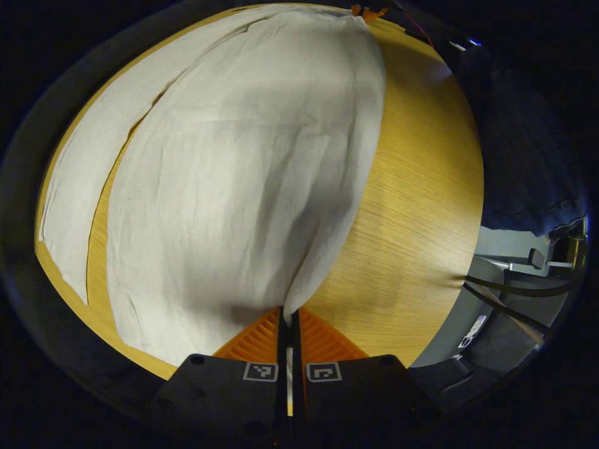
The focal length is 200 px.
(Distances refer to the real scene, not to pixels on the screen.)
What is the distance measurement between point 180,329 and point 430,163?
0.862 feet

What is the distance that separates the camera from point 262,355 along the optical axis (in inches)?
2.98

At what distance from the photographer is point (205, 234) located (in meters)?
0.128

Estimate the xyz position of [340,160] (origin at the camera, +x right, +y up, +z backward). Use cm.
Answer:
(2.9, 5.0, -13.0)

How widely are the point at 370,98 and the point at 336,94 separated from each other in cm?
3.0

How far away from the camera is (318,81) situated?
13.5cm

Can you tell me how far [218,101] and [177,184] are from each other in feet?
0.299

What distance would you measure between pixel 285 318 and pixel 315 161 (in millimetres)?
123

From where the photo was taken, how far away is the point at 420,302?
12.8 cm

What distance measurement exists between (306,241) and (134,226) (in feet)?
0.479

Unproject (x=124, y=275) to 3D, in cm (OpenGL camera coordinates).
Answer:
(-16.1, -5.3, -12.5)

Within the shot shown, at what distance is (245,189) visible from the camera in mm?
130

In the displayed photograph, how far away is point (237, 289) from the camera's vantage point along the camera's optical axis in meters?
0.127

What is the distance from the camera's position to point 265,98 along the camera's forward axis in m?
0.134

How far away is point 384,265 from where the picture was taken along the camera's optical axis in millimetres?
130

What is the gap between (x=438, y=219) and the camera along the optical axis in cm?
13.1

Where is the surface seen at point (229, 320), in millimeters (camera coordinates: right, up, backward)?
(-51, -82, -126)

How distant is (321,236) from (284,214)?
0.028m
